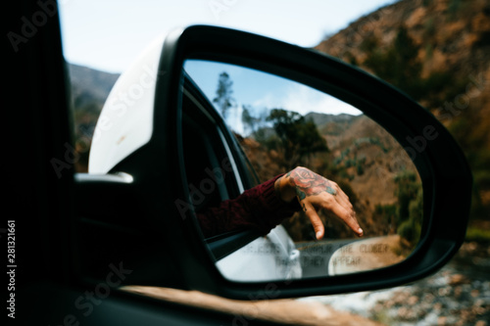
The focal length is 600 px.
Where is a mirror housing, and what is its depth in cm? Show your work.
Position in the image: (322, 78)
Endpoints: (102, 114), (469, 202)
Apparent size = √((469 - 102)² + (202 - 114)²) = 377 px
True size ≈ 23.0 cm
Distance from the camera = focal length · true size / apparent size = 600 · 23.0 / 377 = 36.6 cm
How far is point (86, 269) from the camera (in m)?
0.261
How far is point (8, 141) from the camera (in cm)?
23.4
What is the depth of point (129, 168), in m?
0.275
